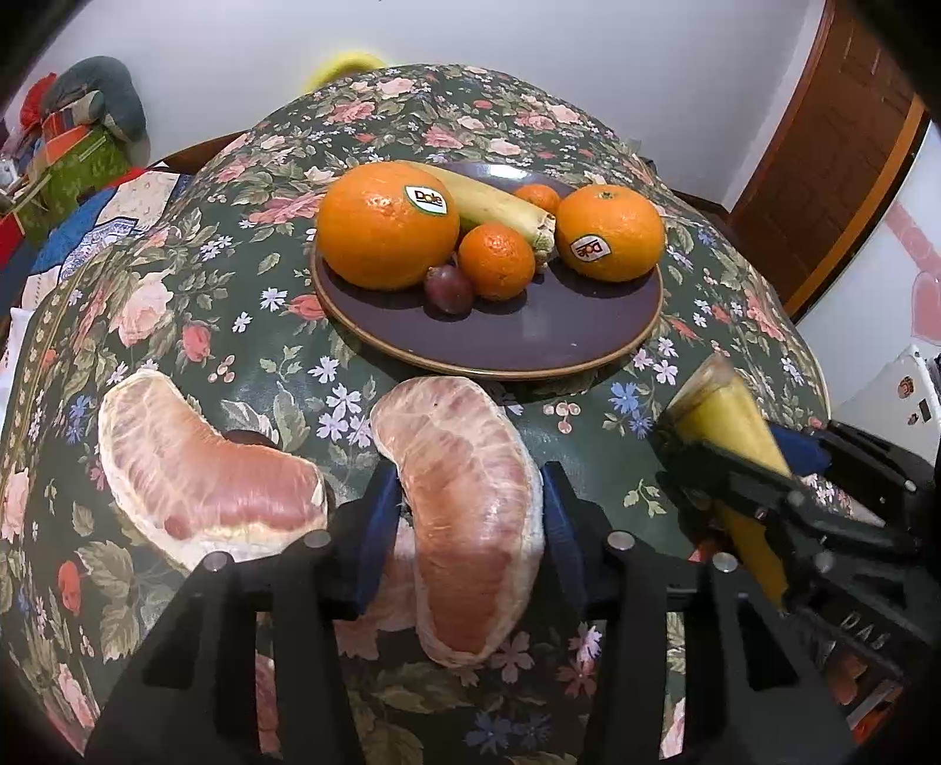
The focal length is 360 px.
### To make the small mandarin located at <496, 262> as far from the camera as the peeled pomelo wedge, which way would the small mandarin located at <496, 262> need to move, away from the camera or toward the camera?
toward the camera

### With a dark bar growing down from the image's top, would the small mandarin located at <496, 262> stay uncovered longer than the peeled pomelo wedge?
no

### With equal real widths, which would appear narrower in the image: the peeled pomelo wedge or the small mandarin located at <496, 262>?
the small mandarin

